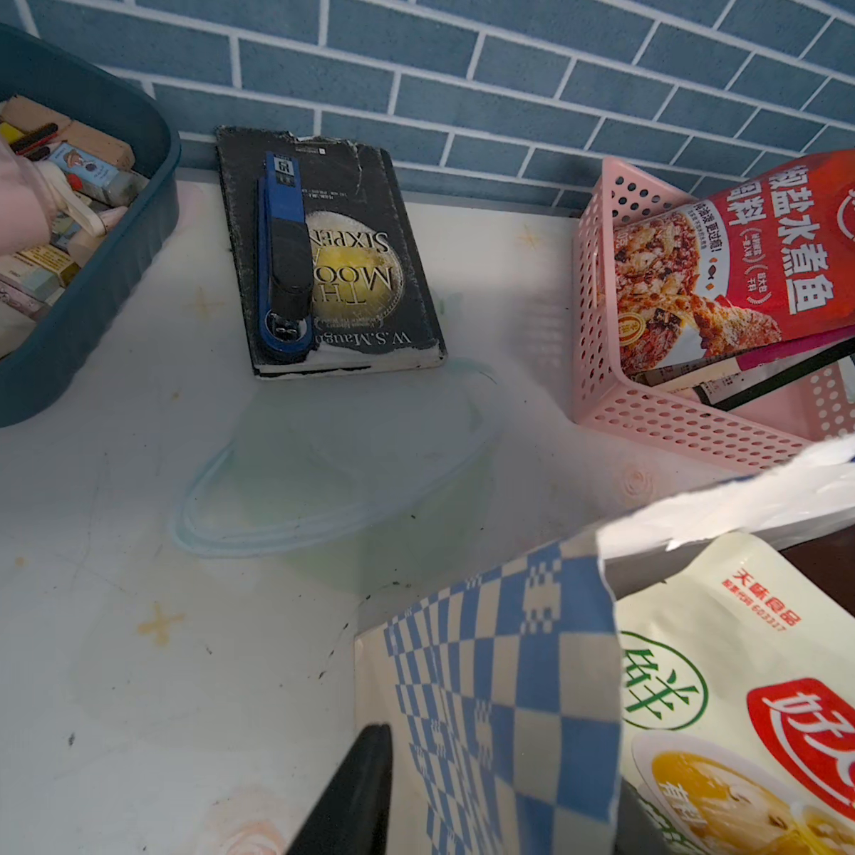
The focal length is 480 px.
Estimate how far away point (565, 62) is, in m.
0.42
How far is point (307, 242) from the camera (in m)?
0.33
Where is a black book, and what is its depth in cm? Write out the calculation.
Location: (377, 330)
Edges: (234, 262), (411, 232)
Size in pixels = √((411 - 234)² + (262 - 232)²) = 180 px
Real size ≈ 14.7 cm
Distance = focal length · real size / size in pixels = 480 · 14.7 / 180 = 39.2 cm
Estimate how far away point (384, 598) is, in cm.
32.7
